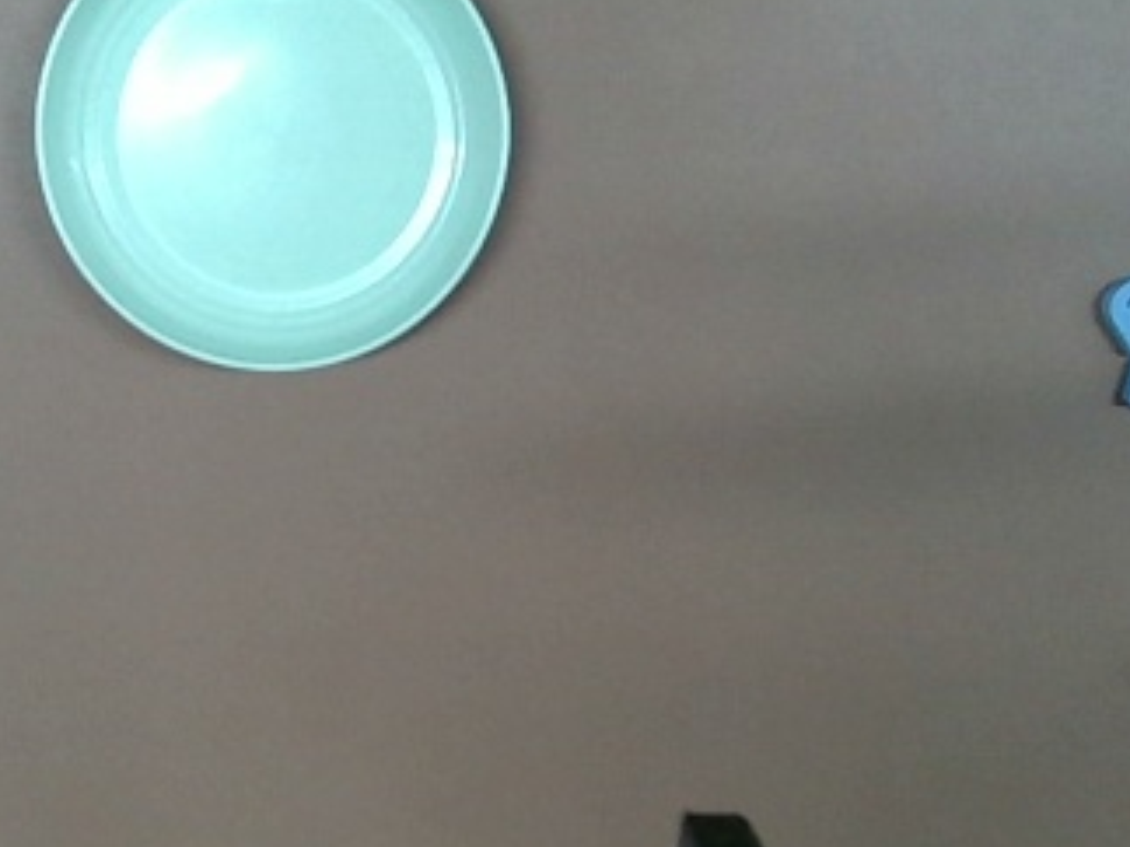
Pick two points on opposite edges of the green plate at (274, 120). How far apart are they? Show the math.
True size: about 19.9 cm
Edges: (36, 131), (509, 131)
Apparent size = 509 - 36 = 473 px
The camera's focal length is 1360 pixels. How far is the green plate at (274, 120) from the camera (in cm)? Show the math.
Depth = focal length * true size / apparent size = 1360 * 19.9 / 473 = 57.2 cm
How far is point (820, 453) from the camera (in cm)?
61.6
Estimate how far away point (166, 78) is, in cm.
58.4
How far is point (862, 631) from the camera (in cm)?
63.1
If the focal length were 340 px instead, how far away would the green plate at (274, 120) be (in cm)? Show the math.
Depth = focal length * true size / apparent size = 340 * 19.9 / 473 = 14.3 cm
